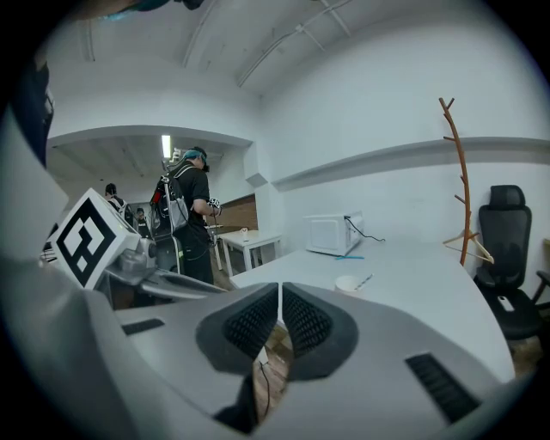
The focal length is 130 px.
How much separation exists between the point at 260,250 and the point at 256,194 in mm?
927

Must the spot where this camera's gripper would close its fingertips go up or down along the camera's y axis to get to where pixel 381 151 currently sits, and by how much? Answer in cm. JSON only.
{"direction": "up", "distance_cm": 59.8}

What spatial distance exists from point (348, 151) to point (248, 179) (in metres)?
1.402

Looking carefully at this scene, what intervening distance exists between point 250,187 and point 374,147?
199.2cm

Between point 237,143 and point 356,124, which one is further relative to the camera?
point 237,143

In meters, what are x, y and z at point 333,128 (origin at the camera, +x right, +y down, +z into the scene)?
(0.536, -0.864, 1.035)

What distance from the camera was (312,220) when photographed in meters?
0.820

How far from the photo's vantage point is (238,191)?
2701 mm

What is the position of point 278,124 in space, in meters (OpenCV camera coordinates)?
(0.017, -1.302, 1.551)

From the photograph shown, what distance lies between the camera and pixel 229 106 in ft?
4.759

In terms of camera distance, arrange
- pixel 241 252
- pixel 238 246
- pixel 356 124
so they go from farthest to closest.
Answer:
pixel 241 252 > pixel 238 246 > pixel 356 124

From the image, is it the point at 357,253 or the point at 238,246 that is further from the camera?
the point at 238,246

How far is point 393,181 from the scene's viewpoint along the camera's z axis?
835 mm

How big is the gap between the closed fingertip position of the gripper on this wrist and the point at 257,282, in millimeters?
504

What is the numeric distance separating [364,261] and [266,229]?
57.79 inches

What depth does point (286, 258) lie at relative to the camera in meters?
0.813

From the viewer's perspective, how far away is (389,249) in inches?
26.54

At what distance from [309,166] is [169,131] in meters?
1.725

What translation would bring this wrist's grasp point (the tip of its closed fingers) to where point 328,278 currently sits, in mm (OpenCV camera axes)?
(229, 204, 408)

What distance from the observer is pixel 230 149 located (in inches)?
113.59

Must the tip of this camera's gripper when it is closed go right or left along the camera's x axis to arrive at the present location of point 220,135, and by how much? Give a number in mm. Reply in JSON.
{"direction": "left", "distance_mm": 749}

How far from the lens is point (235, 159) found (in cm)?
269.8

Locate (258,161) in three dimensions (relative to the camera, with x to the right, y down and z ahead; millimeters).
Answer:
(-265, -792, 1678)

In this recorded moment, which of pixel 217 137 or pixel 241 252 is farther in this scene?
pixel 241 252

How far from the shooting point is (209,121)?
4.303 feet

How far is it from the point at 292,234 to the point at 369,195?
106.0 cm

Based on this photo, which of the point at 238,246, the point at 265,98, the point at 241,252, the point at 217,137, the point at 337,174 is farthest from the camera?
the point at 241,252
